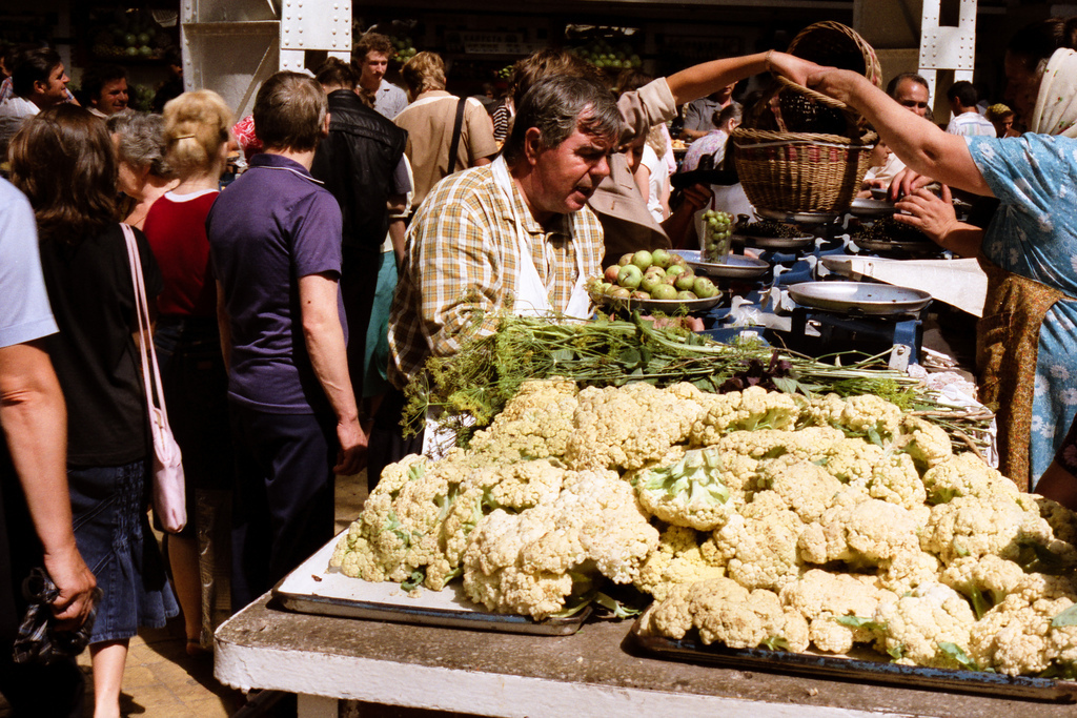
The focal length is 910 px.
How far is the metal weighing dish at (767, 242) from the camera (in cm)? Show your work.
Edges: (731, 241), (813, 242)
Physical size ≈ 37.8 cm
Apparent size = √((813 - 731)² + (242 - 241)²) = 82 px
Depth = focal length · physical size / apparent size = 910 · 37.8 / 82 = 419.5 cm
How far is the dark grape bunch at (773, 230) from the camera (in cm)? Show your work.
Edges: (734, 232), (804, 234)
Physical size ≈ 32.6 cm
Apparent size = √((804 - 734)² + (234 - 232)²) = 70 px
Depth = focal length · physical size / apparent size = 910 · 32.6 / 70 = 423.8 cm
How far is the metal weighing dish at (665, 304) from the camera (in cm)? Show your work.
Edges: (593, 302), (720, 301)
Physical size ≈ 38.6 cm
Apparent size = √((720 - 593)² + (302 - 301)²) = 127 px
Depth = focal length · physical size / apparent size = 910 · 38.6 / 127 = 276.6 cm
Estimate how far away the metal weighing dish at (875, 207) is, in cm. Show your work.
Edges: (850, 206), (894, 211)
Physical size ≈ 23.4 cm
Apparent size = √((894 - 850)² + (211 - 206)²) = 44 px
Depth = focal length · physical size / apparent size = 910 · 23.4 / 44 = 484.0 cm
